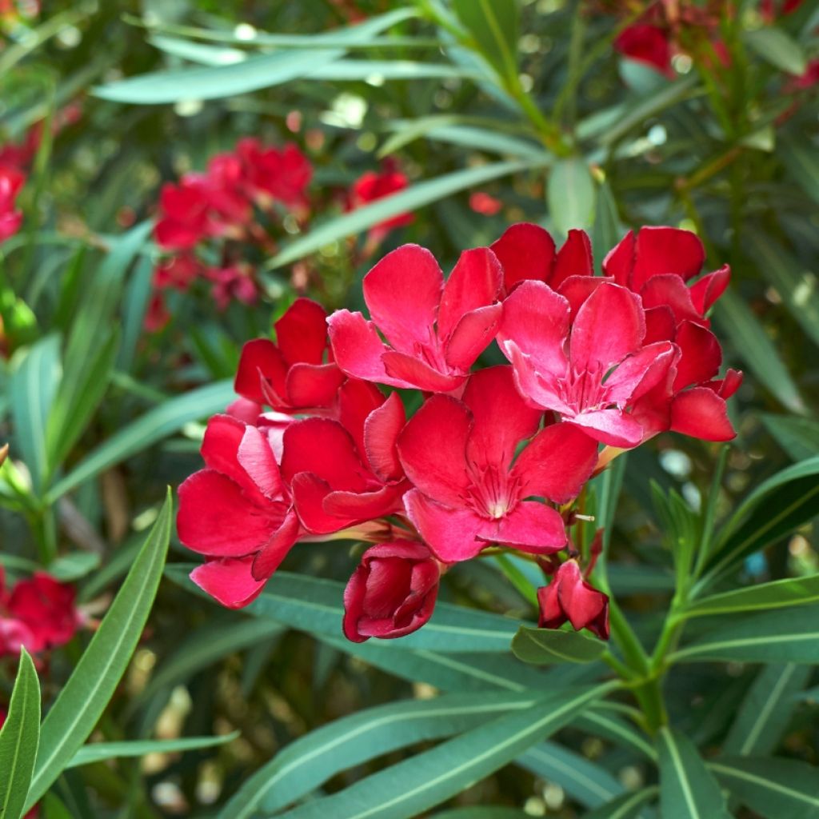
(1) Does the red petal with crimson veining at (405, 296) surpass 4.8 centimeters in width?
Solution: No.
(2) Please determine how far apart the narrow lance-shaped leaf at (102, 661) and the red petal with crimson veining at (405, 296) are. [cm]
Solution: 13.6 centimeters.
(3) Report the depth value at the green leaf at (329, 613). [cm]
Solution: 48.0 centimeters.
